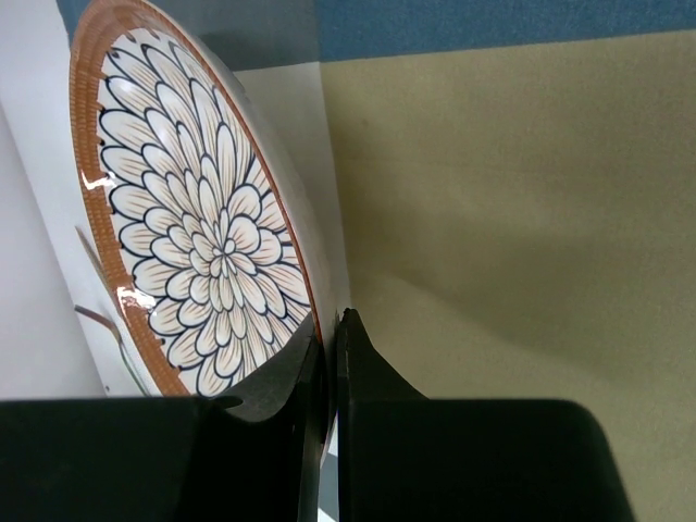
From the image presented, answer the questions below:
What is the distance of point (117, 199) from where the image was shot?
0.232 metres

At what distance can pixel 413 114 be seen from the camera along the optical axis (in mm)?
134

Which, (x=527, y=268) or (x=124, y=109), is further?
(x=124, y=109)

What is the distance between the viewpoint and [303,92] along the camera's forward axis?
0.539 feet

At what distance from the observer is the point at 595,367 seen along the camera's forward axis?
0.392 feet

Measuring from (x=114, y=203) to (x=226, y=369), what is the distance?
0.109 m

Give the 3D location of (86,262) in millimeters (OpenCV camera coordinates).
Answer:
(-321, -2, 519)

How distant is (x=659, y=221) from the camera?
98 mm

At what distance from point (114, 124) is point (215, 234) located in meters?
0.076

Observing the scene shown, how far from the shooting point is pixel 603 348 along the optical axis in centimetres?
11.6

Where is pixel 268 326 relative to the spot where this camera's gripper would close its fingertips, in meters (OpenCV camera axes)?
(-0.031, 0.009, 0.043)

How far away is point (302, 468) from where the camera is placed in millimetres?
62

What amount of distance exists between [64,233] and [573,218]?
24.36 inches

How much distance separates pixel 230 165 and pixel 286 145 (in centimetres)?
2.5

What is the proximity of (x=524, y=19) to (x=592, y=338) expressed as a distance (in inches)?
3.34

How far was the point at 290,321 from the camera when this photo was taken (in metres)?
0.177

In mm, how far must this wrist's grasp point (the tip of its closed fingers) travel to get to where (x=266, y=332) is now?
57

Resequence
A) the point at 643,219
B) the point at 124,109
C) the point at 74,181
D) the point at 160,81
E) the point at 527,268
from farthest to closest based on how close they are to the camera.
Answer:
1. the point at 74,181
2. the point at 124,109
3. the point at 160,81
4. the point at 527,268
5. the point at 643,219

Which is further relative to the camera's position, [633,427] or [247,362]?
[247,362]

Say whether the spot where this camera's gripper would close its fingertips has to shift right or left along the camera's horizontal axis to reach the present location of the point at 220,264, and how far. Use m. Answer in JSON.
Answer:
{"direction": "left", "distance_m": 0.057}

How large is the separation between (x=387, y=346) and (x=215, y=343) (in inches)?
4.04

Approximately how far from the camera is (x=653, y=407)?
11.2 cm

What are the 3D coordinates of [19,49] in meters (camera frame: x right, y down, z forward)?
(-0.329, -0.213, 0.423)

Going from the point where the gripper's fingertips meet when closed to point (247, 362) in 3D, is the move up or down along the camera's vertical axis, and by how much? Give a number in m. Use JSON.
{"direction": "down", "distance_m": 0.031}

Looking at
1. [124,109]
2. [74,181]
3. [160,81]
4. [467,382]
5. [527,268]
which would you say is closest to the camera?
[527,268]

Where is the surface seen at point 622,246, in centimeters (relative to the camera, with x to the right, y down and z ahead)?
(6.7, -0.4, 10.5)

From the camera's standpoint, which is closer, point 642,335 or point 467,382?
point 642,335
